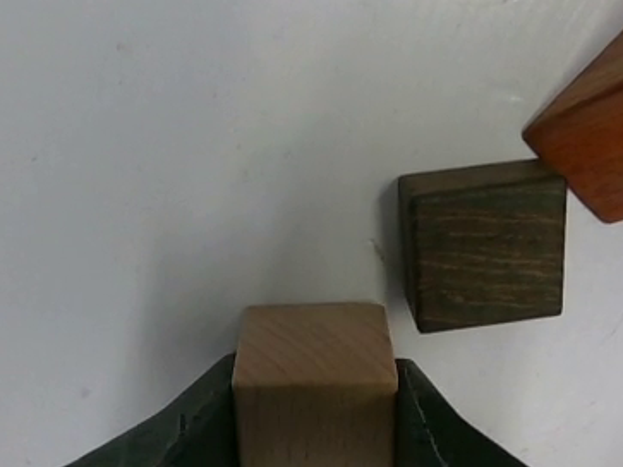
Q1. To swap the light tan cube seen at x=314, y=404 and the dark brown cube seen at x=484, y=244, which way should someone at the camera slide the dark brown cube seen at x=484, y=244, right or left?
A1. left

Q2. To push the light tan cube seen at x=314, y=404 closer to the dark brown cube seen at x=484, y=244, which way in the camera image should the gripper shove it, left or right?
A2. right

